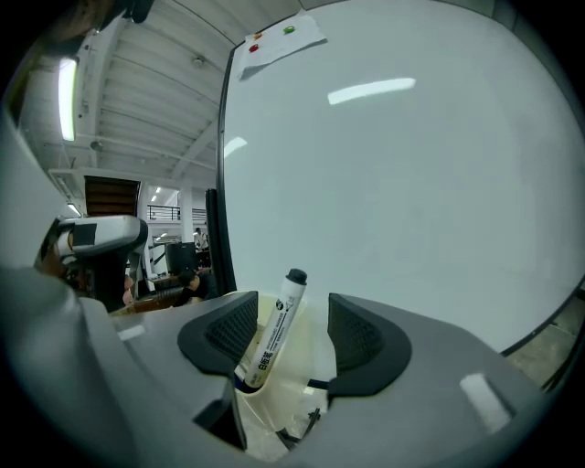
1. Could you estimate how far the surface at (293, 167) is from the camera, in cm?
15.0 cm
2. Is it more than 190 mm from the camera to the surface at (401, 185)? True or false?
false
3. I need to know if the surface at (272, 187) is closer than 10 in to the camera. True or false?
true
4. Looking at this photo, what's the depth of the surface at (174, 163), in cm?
203.0 cm
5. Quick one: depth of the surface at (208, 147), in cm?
199.0 cm
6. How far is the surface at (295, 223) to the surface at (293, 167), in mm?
65 mm
